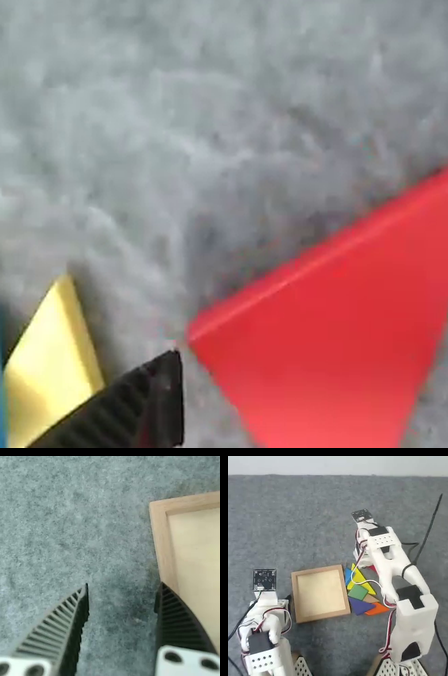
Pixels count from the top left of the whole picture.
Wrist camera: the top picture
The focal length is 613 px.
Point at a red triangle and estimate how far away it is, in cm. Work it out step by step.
Position in the image: (355, 331)
Opposite edges: (252, 284), (434, 354)
Size in the image = √((434 - 252)² + (354 - 284)²) = 195 px
True size ≈ 3.8 cm
Depth = focal length × true size / size in the image = 613 × 3.8 / 195 = 11.9 cm
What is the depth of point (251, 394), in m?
0.123
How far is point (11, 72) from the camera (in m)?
0.112
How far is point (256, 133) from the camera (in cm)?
11.5
